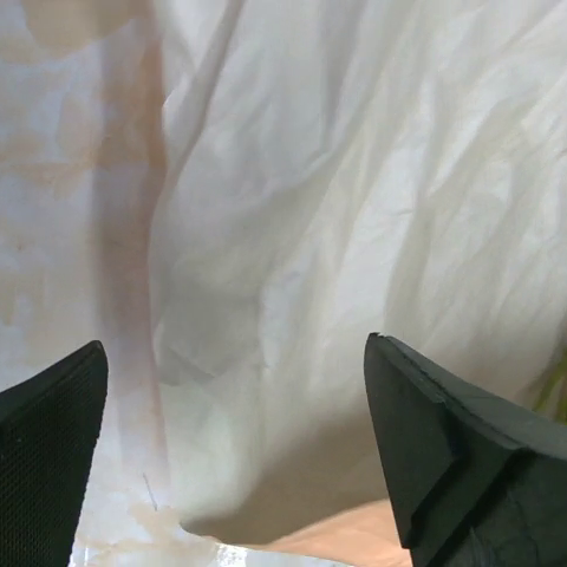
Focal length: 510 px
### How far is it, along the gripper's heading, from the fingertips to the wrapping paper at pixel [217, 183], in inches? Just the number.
2.9

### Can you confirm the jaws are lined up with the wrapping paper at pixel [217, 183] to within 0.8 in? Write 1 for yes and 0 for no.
1

